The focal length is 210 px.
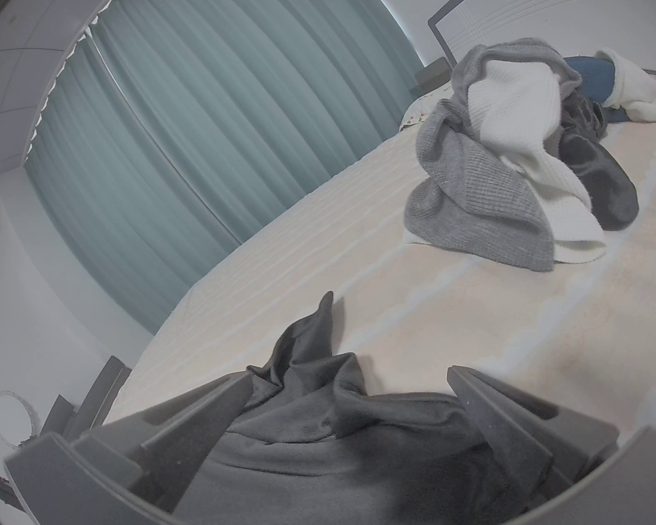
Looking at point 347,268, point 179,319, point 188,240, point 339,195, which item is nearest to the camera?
point 347,268

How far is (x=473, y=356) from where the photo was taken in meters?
0.099

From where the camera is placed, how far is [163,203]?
1.325 metres

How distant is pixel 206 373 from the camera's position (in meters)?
0.290

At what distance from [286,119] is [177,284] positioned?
1.558m

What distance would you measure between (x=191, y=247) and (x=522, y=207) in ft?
5.960

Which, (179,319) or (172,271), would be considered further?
(172,271)

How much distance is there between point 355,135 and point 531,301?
1.382 meters

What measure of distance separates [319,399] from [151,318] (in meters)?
2.574

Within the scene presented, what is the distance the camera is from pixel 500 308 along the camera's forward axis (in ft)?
0.351

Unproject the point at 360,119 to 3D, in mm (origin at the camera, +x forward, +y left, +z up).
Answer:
(1170, -188, 885)

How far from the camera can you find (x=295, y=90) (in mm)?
1068

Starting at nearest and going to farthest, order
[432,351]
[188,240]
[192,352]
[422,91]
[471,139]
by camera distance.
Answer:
[432,351], [471,139], [192,352], [422,91], [188,240]

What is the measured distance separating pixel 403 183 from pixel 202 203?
143.2 cm

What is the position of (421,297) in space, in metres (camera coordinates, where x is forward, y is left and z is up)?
(0.156, -0.072, -0.027)

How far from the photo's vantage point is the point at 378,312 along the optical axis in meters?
0.173

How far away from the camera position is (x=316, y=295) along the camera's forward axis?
0.846 ft

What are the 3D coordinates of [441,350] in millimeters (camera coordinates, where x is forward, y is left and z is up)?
(115, -69, -54)

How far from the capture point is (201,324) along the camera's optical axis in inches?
19.86

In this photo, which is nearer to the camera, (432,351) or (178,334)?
(432,351)

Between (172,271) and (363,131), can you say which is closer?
(363,131)

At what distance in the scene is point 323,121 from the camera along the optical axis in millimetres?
1164

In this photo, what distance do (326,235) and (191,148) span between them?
1.364m
